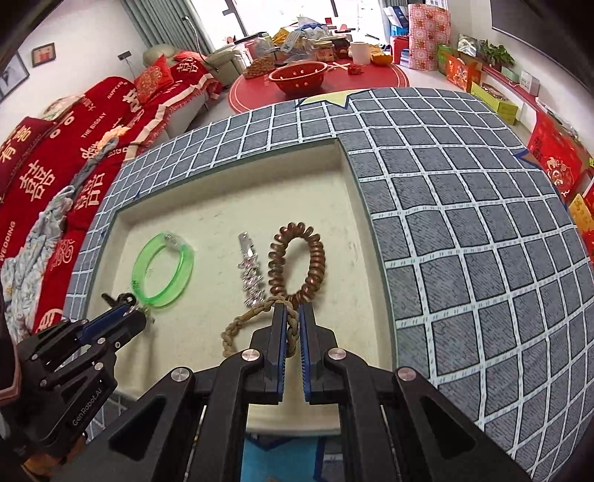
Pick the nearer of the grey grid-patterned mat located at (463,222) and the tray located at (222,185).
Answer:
I'd say the grey grid-patterned mat.
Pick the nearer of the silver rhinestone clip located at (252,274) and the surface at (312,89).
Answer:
I'd say the silver rhinestone clip located at (252,274).
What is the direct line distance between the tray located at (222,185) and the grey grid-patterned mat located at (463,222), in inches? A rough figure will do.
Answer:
My estimate is 9 in.
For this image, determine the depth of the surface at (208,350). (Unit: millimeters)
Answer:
Depth: 152 mm.
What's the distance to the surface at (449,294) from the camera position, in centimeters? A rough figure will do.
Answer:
13 cm.
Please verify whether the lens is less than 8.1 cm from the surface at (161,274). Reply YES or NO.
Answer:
NO
